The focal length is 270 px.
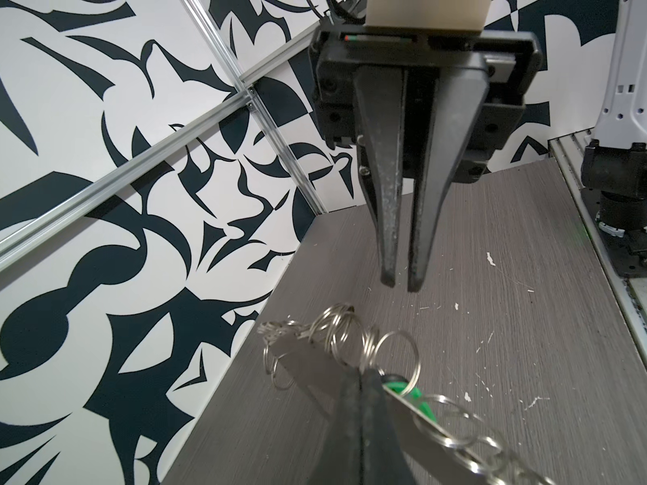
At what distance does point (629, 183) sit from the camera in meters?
0.30

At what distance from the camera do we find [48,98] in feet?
1.69

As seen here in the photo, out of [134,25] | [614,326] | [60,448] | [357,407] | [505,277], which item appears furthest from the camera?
[134,25]

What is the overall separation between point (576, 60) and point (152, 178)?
0.92 metres

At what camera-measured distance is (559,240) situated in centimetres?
41.5

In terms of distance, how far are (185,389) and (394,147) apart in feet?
2.26

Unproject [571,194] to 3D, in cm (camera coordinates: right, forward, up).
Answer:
(48.4, 46.6, 8.8)

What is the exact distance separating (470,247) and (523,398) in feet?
0.88

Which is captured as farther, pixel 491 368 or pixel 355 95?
pixel 491 368

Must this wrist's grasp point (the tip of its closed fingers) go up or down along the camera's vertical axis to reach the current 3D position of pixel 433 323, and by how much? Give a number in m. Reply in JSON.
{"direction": "down", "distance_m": 0.081}

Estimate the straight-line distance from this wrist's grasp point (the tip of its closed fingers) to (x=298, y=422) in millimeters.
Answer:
437

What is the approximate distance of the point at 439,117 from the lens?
0.320 ft

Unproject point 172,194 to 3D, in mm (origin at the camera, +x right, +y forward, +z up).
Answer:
(-332, 655, 103)

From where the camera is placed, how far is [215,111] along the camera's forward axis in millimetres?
734

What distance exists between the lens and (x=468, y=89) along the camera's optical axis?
0.10 meters

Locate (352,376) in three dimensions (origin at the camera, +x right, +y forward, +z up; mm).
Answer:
(10, 90, -41)

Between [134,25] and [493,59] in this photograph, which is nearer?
[493,59]

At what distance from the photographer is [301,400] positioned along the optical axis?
0.49m

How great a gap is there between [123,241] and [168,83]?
1.178 feet

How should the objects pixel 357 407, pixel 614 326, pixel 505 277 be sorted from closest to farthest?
pixel 357 407 < pixel 614 326 < pixel 505 277

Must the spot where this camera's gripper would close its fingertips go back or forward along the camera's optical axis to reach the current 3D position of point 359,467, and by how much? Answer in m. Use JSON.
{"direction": "back", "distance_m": 0.034}

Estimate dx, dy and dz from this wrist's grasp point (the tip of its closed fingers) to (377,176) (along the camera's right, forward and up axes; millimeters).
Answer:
(9, 5, 71)

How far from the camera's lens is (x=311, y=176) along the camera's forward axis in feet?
3.17

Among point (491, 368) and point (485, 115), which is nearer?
point (485, 115)

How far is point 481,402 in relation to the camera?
0.34 metres

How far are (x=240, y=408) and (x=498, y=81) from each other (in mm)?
623

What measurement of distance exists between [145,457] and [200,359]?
0.17 m
